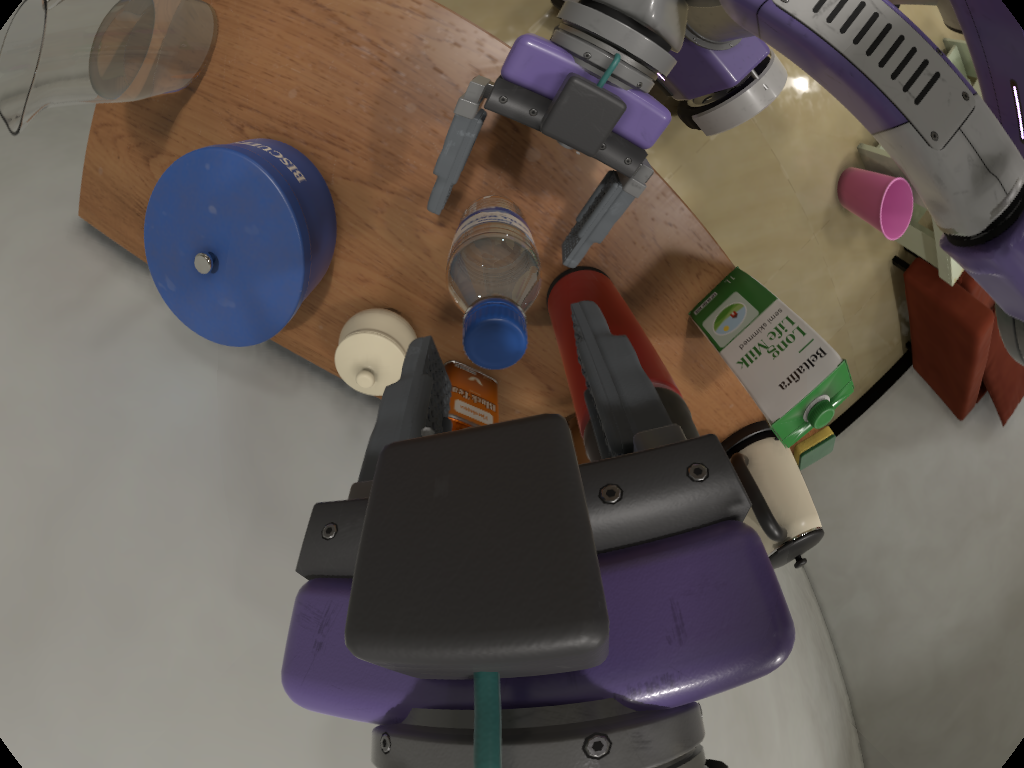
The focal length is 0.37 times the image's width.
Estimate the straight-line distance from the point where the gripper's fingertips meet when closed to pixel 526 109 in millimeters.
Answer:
132

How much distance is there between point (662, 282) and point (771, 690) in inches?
42.53

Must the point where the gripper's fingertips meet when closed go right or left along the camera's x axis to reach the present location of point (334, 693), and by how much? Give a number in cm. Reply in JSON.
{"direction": "left", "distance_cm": 2.9}

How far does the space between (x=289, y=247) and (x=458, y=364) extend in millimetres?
236

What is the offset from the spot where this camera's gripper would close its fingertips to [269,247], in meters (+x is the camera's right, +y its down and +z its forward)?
(-0.198, -0.097, 0.093)

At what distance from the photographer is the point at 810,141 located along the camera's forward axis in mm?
852

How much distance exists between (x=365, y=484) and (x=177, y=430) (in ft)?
1.118

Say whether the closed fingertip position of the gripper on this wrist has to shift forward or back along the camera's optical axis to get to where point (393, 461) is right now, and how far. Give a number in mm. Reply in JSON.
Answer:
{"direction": "back", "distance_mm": 102}

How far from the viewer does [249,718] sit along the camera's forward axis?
15.3 cm

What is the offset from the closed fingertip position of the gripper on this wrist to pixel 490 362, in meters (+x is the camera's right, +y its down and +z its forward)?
(-0.008, 0.006, 0.024)

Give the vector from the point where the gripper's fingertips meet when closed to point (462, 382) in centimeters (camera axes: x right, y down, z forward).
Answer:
(-5.3, 1.4, 26.1)

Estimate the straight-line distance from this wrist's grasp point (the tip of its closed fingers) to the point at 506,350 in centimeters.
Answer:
2.0

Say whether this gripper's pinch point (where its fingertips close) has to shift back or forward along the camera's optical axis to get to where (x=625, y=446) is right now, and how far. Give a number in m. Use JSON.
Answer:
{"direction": "back", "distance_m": 0.069}

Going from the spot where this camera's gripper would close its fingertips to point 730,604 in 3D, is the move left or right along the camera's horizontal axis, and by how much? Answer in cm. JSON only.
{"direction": "right", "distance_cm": 3.6}

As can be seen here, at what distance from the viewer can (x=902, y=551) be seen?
3.599ft

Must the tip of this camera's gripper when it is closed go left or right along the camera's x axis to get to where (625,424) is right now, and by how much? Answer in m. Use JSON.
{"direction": "right", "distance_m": 0.031}

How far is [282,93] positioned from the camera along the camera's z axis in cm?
23.2

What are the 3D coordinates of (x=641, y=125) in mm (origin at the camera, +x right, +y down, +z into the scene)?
(71, -141, 163)

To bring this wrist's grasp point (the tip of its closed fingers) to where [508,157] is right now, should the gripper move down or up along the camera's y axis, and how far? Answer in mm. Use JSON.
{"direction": "up", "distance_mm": 191}

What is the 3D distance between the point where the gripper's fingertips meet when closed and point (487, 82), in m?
0.160
